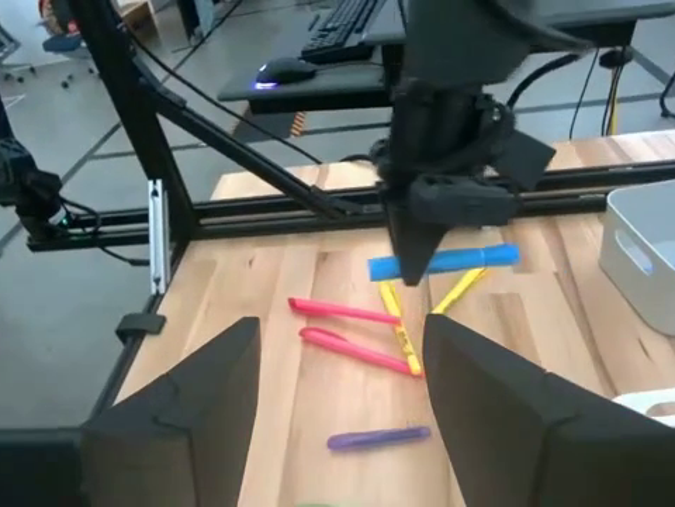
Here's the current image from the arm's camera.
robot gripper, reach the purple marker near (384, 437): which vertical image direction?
down
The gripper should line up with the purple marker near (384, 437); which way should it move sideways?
right
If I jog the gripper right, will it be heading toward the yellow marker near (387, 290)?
yes
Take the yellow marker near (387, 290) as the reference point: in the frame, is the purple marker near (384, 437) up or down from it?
down
